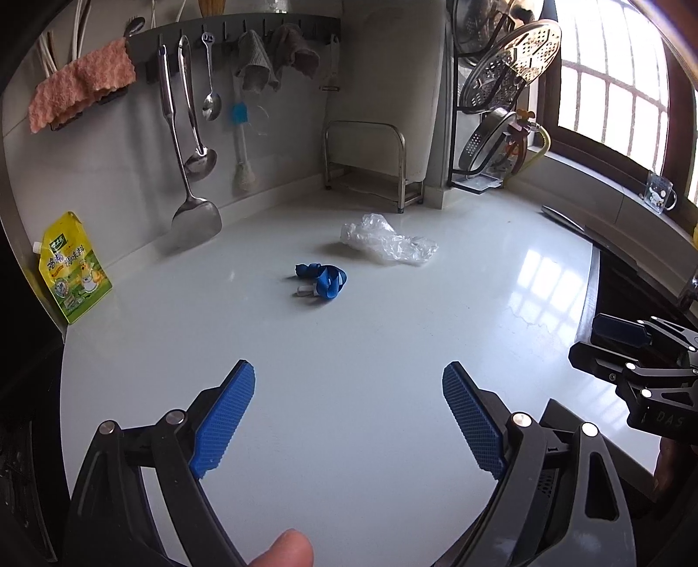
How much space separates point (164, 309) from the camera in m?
0.315

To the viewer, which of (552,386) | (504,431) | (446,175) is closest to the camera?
(504,431)

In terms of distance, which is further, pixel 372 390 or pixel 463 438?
pixel 372 390

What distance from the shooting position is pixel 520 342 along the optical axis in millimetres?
253

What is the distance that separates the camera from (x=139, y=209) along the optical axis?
1.183 ft

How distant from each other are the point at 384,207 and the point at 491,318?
12.74 inches

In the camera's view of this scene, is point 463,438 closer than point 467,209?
Yes

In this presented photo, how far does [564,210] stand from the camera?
1.711 feet

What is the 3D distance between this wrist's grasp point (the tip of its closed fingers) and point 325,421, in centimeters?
10.7

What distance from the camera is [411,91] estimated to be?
35.9 centimetres

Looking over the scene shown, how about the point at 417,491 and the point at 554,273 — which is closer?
the point at 417,491

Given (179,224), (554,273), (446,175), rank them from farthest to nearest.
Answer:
(446,175)
(179,224)
(554,273)

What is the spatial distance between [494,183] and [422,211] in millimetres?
192

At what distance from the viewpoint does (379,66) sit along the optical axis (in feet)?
1.226

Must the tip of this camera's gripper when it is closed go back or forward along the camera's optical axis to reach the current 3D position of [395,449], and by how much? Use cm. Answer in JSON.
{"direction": "forward", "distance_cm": 5.3}

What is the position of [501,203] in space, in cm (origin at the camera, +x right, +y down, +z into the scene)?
(36.9, -21.4, 54.8)

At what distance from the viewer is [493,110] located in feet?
1.197

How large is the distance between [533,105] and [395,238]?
0.659 m

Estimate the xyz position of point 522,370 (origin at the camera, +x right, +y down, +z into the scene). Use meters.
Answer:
(0.179, 0.081, 0.226)

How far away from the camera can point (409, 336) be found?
0.272m

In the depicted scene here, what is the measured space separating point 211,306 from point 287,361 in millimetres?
145

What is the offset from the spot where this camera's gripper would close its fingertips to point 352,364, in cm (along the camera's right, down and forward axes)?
(0.3, 3.4, 11.8)

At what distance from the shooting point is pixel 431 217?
0.480 meters

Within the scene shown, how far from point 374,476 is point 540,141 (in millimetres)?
921

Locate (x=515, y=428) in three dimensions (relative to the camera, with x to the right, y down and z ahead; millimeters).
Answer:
(52, 43, 64)

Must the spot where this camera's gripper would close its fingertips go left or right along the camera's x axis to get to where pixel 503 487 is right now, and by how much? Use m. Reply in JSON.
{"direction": "right", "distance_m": 0.038}

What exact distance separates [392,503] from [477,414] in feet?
0.438
